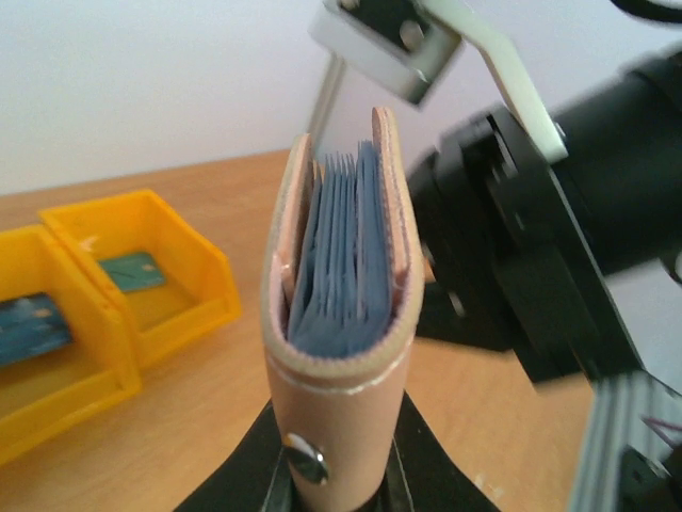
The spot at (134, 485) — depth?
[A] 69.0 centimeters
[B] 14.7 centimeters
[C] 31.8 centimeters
C
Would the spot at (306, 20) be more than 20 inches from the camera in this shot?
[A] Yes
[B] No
A
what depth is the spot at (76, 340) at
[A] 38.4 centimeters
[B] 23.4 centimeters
A
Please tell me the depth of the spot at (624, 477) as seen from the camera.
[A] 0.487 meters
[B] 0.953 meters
A
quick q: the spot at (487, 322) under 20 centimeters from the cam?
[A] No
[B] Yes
B
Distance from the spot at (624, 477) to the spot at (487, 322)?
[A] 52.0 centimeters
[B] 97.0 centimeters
A
